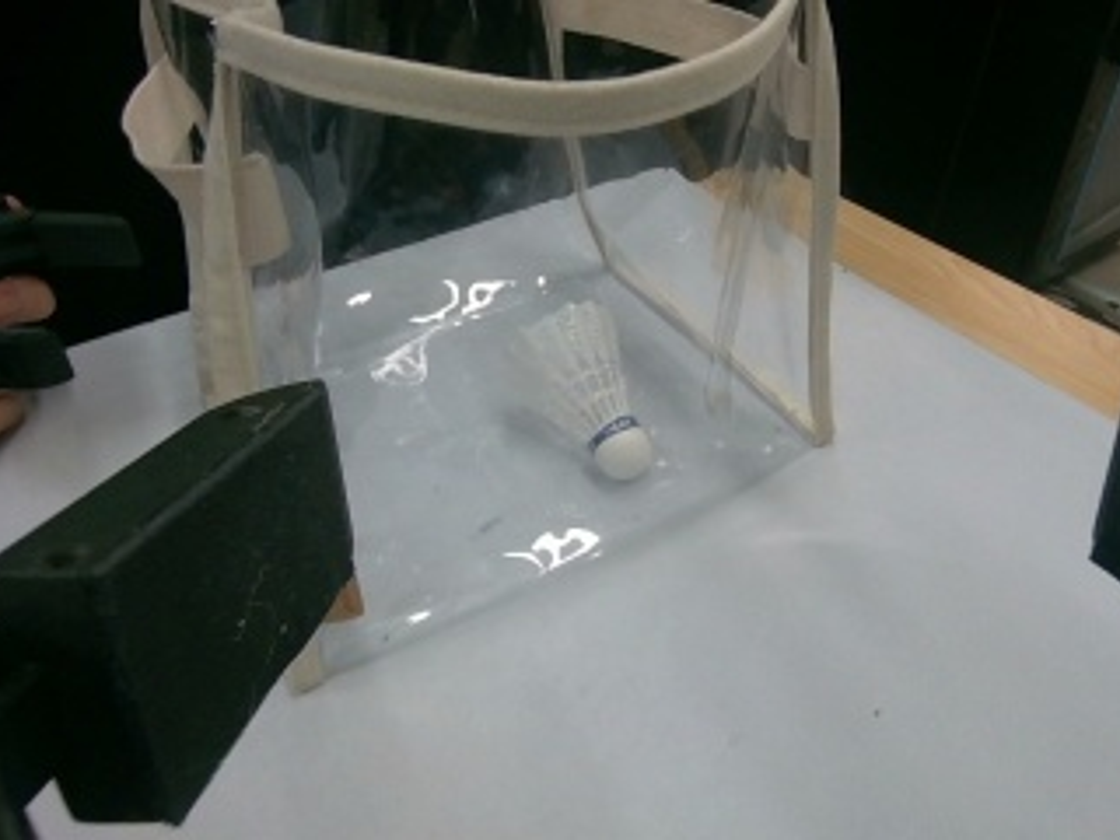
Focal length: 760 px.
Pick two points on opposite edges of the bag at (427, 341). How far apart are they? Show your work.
Physical span ≈ 23.0 cm
Opposite edges: (197, 341), (827, 341)
Apparent span = 827 − 197 = 630 px
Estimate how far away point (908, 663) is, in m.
0.276
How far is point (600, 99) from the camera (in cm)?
14.9
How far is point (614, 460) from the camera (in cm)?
34.5
